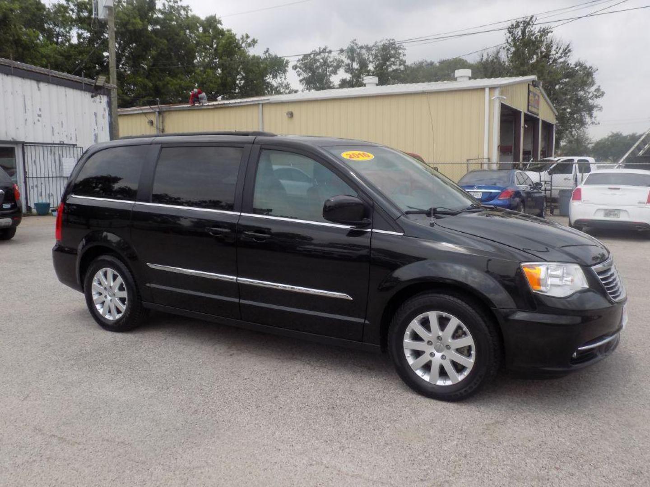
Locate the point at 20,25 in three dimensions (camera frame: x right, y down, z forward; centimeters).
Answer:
(-1782, -1273, 3409)

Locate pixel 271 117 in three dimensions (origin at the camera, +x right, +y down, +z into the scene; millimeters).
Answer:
(-2066, -4856, 22531)

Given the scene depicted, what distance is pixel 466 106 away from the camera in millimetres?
18609

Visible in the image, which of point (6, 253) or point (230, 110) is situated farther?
point (230, 110)

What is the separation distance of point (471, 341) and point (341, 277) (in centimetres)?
98

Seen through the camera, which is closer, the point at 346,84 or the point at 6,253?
the point at 6,253

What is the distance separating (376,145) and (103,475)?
129 inches

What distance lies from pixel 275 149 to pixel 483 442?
2.56 meters

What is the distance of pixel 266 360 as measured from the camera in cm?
462

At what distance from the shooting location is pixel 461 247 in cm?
372

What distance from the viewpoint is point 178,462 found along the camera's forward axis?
305cm

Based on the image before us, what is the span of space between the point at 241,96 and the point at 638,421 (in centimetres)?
4341

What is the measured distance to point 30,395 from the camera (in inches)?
155

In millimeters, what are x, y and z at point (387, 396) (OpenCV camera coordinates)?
(416, 1026, 3906)

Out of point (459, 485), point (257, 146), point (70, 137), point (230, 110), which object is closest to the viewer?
point (459, 485)

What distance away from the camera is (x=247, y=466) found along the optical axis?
3.01 m

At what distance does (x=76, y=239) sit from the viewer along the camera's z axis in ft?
18.2

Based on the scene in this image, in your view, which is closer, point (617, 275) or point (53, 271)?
point (617, 275)

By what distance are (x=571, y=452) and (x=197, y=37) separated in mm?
43141

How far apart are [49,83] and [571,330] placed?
18.8 m

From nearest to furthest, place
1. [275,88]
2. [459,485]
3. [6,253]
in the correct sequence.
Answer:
[459,485] → [6,253] → [275,88]

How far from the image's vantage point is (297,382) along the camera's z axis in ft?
13.6

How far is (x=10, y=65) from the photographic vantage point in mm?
16906
